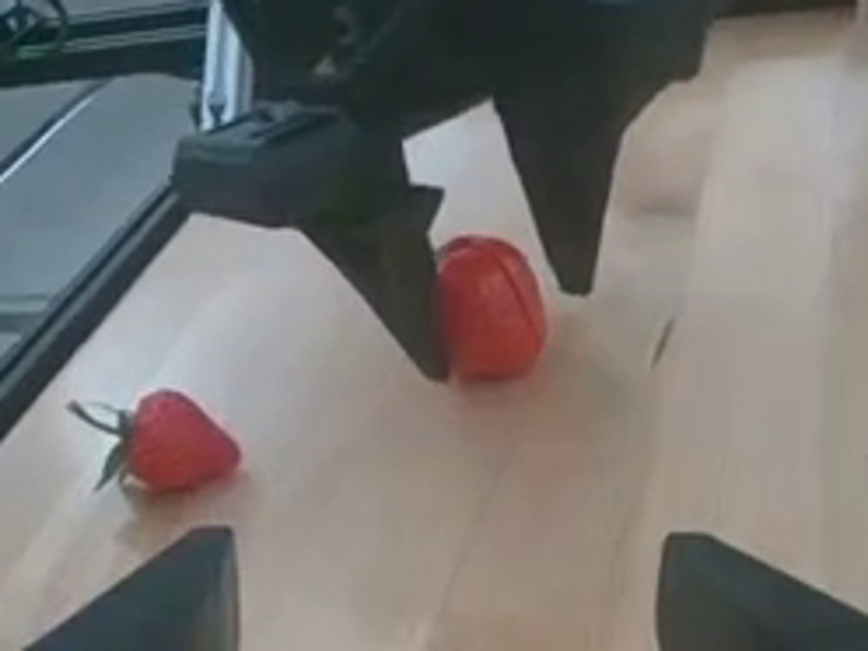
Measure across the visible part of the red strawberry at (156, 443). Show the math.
Real size ~ 3.1 cm
Opposite edges: (150, 393), (163, 491)
Size in pixels = sqrt((163 - 150)**2 + (491 - 393)**2) = 99 px
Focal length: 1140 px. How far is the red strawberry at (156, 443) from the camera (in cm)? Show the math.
Depth = focal length * real size / size in pixels = 1140 * 3.1 / 99 = 35.7 cm
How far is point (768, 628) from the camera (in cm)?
8.7
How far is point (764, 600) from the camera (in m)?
0.09
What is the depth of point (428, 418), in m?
0.38
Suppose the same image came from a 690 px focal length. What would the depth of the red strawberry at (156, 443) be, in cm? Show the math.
Depth = focal length * real size / size in pixels = 690 * 3.1 / 99 = 21.6 cm
